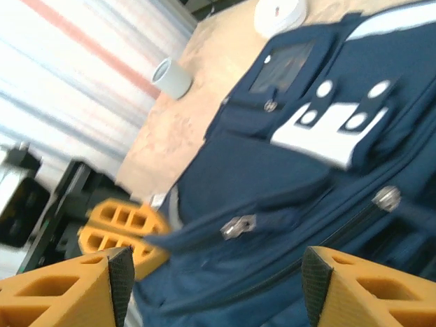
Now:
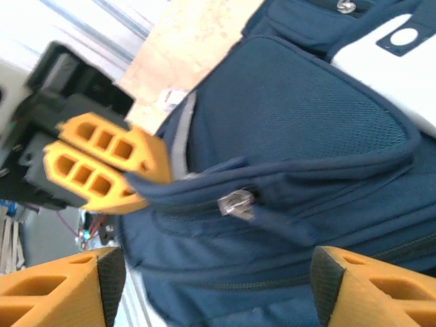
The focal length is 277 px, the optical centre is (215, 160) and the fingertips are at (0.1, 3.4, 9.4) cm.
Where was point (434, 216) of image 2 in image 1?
[350, 206]
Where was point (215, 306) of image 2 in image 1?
[228, 326]
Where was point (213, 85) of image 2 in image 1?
[190, 176]
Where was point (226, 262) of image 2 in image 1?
[228, 275]
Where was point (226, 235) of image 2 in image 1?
[225, 259]
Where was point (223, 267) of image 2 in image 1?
[227, 279]
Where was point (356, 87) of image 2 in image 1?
[288, 152]
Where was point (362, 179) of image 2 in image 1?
[304, 201]
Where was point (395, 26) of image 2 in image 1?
[302, 112]
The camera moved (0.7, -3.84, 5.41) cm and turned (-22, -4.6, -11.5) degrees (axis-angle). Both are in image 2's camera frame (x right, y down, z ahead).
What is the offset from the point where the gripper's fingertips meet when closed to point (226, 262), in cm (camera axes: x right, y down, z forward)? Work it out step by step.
In image 1: (228, 275)
Lens distortion: small
With the camera's turn undone = (228, 275) rotated by (22, 4.6, 11.5) degrees = (237, 166)
Shift in y = 166 − 262 = -96 px
Pixels from centre = 166 − 160 = 6 px
Depth = (focal length × move down − pixels from centre × move ahead) ÷ shift = (277 × (-3.84) − 6 × 5.41) ÷ (-96) = (-1063.68 − 32.46) ÷ (-96) = -1096.14 ÷ (-96) = 11.4 cm
Right of the camera = (x − centre x) × depth ÷ focal length = (226 − 215) × 11.4 ÷ 277 = 0.5 cm
Down from the camera = (y − centre y) × depth ÷ focal length = (262 − 160) × 11.4 ÷ 277 = 4.2 cm
From the fingertips = (right, down, depth) − fingertips = (0.5, 4.2, 11.4) − (0.1, 3.4, 9.4) = (0.4, 0.8, 2.0) cm
Is that point where the fingertips would close? maybe
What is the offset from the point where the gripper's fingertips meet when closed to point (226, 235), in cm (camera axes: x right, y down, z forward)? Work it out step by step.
In image 1: (225, 259)
Lens distortion: small
With the camera's turn undone = (225, 259) rotated by (22, 4.6, 11.5) degrees = (238, 152)
Shift in y = 152 − 235 = -83 px
Pixels from centre = 152 − 160 = -8 px
Depth = (focal length × move down − pixels from centre × move ahead) ÷ shift = (277 × (-3.84) − (-8) × 5.41) ÷ (-83) = (-1063.68 − (-43.28)) ÷ (-83) = -1020.4 ÷ (-83) = 12.3 cm
Right of the camera = (x − centre x) × depth ÷ focal length = (226 − 215) × 12.3 ÷ 277 = 0.5 cm
Down from the camera = (y − centre y) × depth ÷ focal length = (235 − 160) × 12.3 ÷ 277 = 3.3 cm
From the fingertips = (right, down, depth) − fingertips = (0.5, 3.3, 12.3) − (0.1, 3.4, 9.4) = (0.4, -0.1, 2.9) cm
Is that point where the fingertips would close? no
